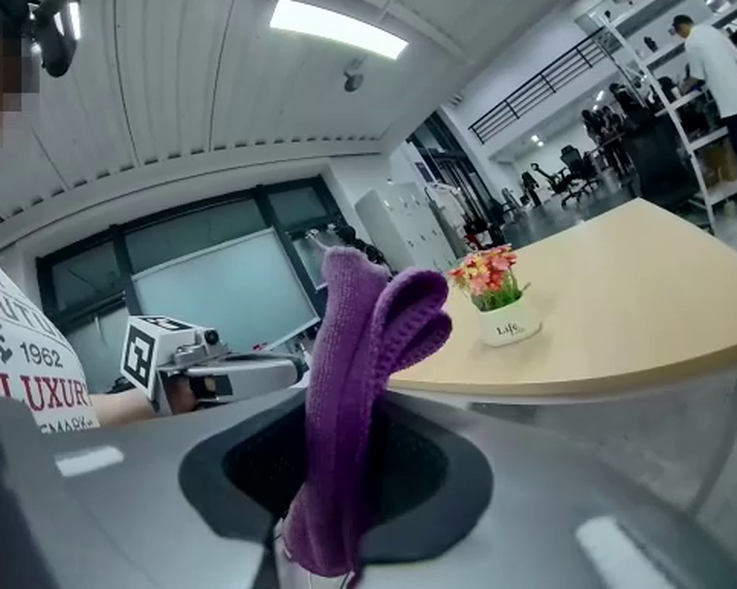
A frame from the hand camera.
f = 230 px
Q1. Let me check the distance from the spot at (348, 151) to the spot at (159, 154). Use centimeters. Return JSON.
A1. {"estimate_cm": 257.7}

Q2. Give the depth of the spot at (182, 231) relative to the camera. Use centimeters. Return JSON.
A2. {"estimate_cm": 213.4}

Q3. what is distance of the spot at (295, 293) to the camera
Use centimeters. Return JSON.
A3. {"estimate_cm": 269.7}

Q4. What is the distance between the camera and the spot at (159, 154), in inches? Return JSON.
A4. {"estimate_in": 59.4}

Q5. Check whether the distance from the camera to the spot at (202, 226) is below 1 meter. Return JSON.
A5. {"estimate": false}

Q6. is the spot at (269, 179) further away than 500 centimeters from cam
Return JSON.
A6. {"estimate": false}

